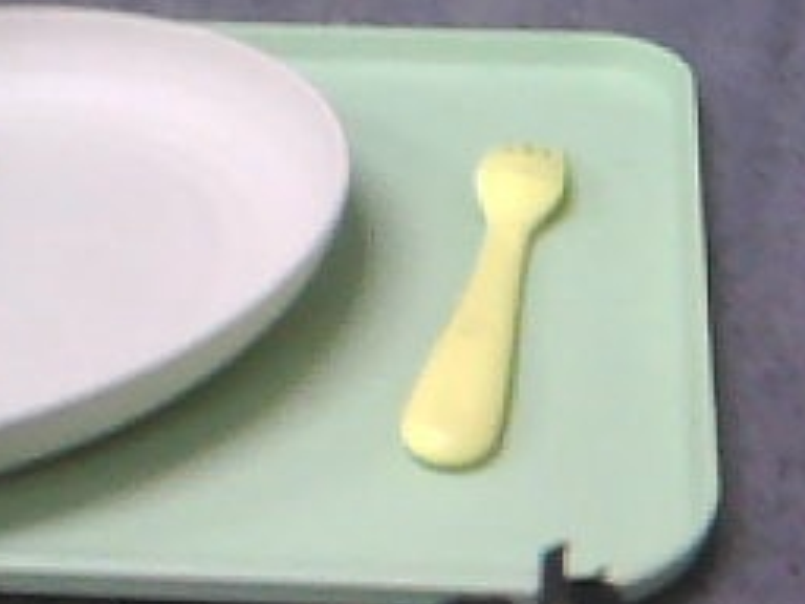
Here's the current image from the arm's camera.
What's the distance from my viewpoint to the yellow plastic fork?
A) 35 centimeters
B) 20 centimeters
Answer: A) 35 centimeters
